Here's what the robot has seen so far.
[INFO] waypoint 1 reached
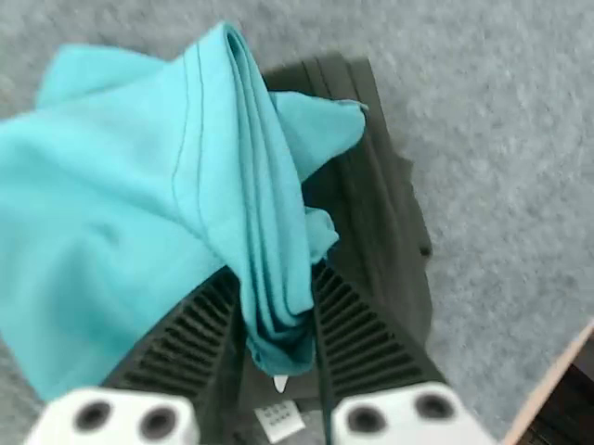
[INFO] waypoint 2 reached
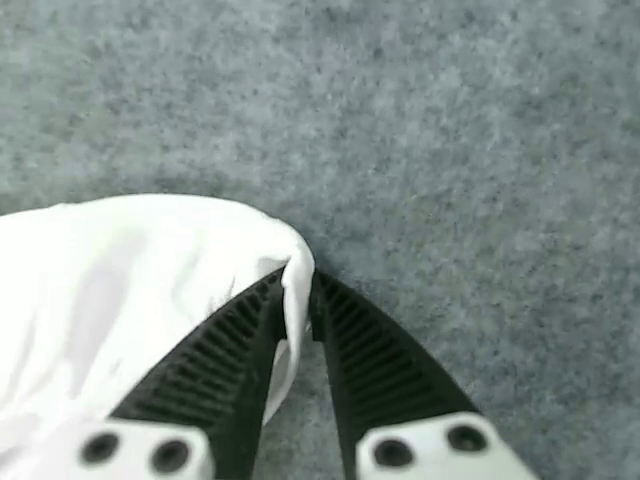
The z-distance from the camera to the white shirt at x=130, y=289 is 0.123 meters.
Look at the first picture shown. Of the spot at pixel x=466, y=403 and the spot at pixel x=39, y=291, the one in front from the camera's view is the spot at pixel x=39, y=291.
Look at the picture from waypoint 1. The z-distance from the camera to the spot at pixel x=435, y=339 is 0.207 meters.
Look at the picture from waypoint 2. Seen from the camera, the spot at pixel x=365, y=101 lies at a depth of 0.118 meters.
